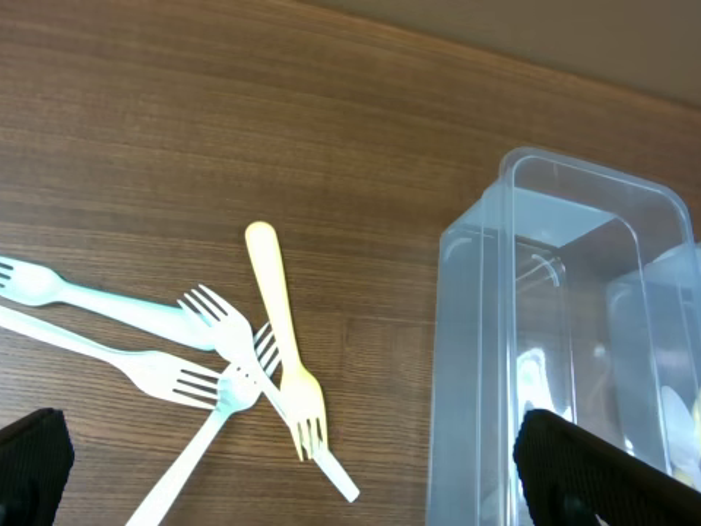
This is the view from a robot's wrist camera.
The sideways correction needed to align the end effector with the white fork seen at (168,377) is 7.8 cm left.
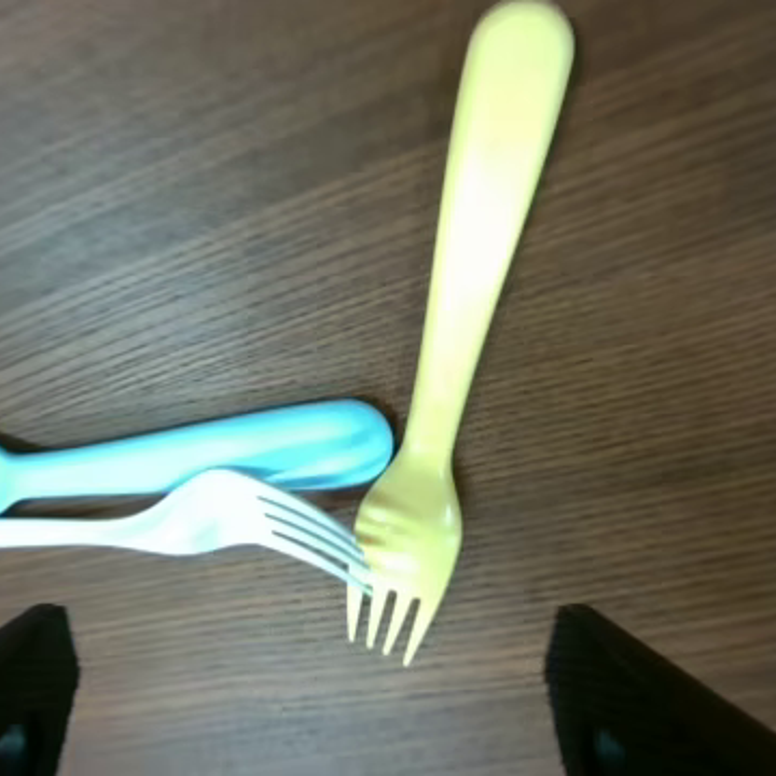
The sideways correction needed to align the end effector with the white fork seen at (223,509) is 2.3 cm left.
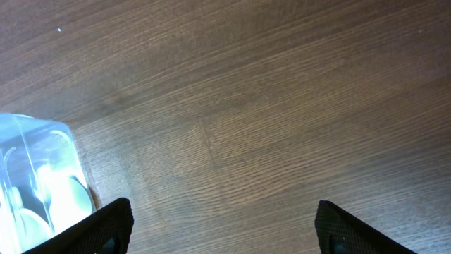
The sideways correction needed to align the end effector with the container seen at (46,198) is 21.6 cm left.
